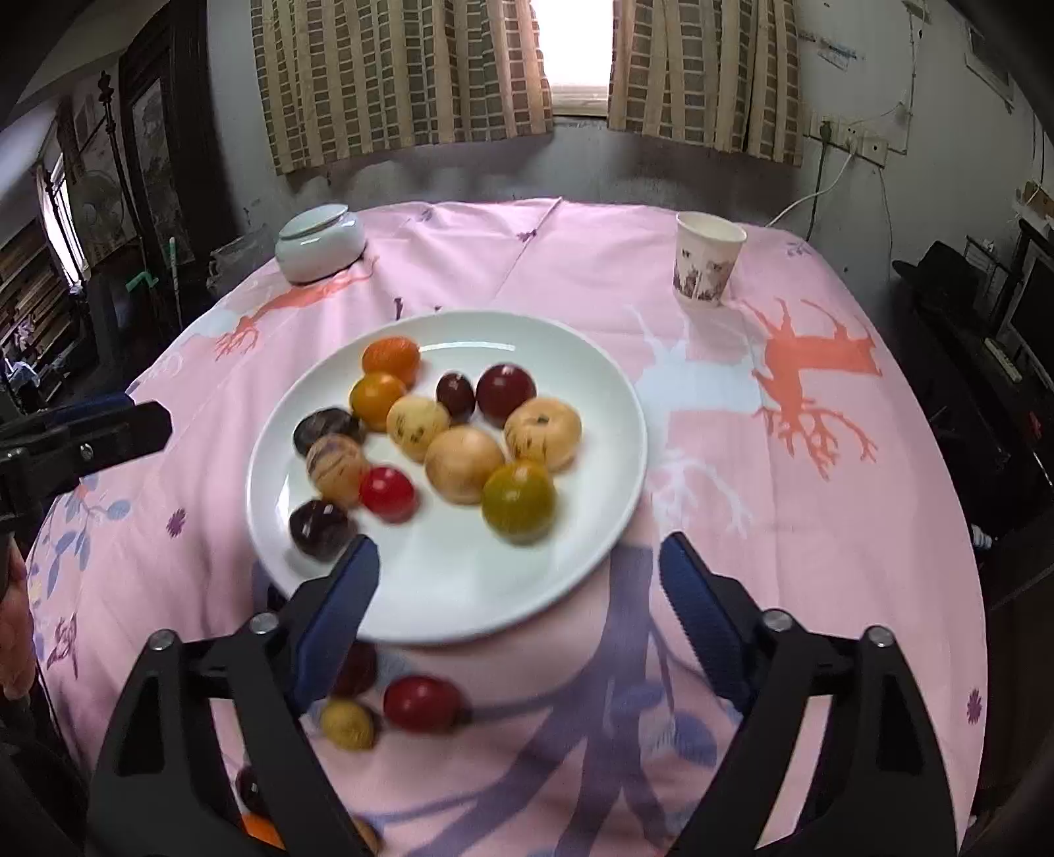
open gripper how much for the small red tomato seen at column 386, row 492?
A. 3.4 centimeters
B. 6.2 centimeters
A

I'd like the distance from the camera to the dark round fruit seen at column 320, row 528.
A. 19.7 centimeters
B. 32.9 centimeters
A

